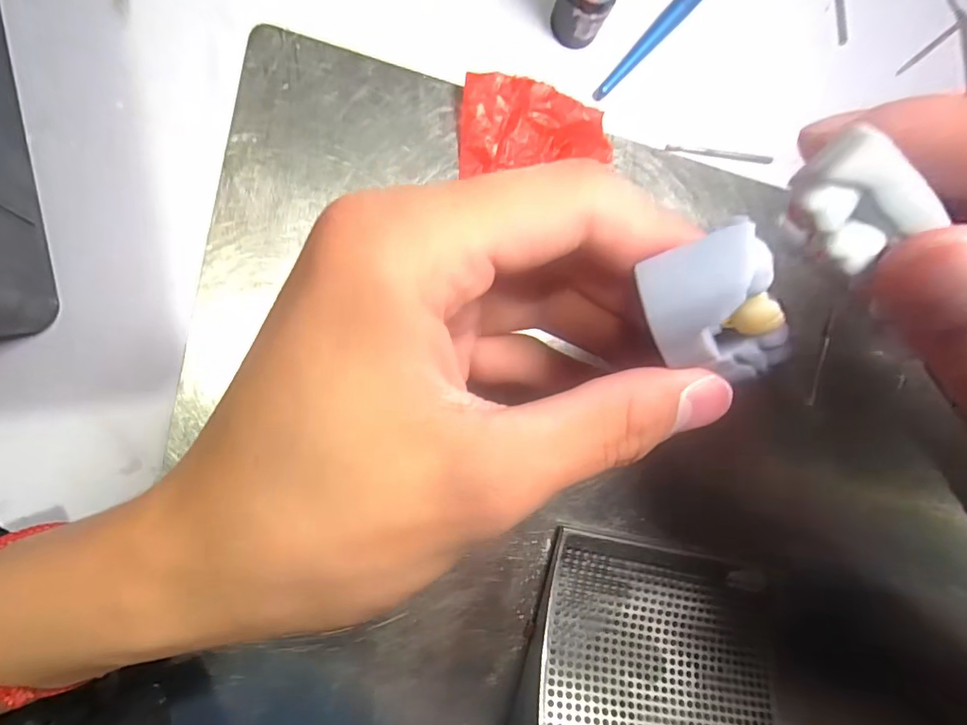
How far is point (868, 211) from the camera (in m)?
0.09
